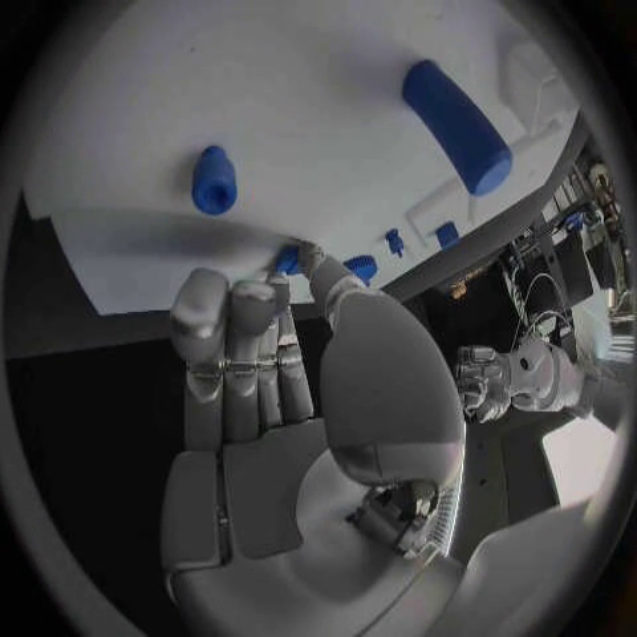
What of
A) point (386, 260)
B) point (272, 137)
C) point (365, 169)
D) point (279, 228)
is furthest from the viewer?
point (386, 260)

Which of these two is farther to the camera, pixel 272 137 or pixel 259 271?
pixel 259 271

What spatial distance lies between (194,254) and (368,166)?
110 millimetres

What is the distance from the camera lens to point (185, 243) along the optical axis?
0.273ft

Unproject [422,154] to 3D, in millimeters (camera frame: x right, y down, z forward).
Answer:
(65, -78, 77)

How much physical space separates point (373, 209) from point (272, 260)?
0.270ft

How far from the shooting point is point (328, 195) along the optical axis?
0.094 meters

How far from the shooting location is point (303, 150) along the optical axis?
0.209ft

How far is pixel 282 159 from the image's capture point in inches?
2.56

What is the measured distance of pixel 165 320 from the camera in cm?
16.0

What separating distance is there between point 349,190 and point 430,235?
0.127 metres

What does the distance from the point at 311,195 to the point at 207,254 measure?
0.070 metres

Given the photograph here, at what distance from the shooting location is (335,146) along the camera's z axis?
6.5 cm

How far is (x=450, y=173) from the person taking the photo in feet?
0.306

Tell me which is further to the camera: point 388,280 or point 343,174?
point 388,280

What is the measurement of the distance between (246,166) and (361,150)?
0.054 metres

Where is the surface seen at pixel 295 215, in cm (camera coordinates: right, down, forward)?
(-1.1, -5.0, 10.1)

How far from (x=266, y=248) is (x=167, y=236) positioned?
0.212 ft

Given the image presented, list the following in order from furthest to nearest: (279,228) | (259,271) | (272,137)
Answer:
(259,271) → (279,228) → (272,137)

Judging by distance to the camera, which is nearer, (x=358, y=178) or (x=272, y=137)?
(x=272, y=137)

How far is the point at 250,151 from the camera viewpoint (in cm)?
5.7

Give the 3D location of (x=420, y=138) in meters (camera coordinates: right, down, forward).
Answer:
(0.056, -0.077, 0.066)

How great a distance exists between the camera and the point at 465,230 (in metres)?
0.189
